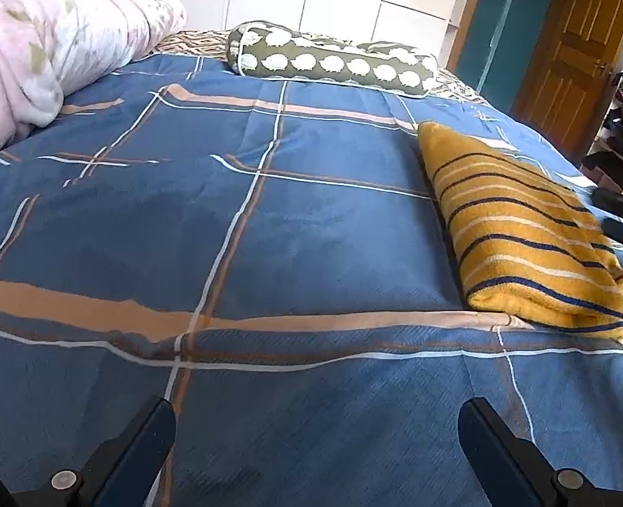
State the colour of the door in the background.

The door is brown.

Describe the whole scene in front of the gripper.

A bed with a patterned cover fills most of the view, with a folded striped cloth lying on its right side and a bolster-shaped cushion towards the back. A bundle of pale floral fabric sits at the upper left, and a door is visible in the upper right. Two dark gripper fingers reach in from the bottom corners.

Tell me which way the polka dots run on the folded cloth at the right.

It has stripes, not polka dots.

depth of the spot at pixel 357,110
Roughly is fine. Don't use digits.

five hundred seventy-three millimetres

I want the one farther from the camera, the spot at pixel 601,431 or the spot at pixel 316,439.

the spot at pixel 601,431

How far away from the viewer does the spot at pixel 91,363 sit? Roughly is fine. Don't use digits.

one hundred sixty-six millimetres

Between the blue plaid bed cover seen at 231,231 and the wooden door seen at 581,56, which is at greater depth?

the wooden door

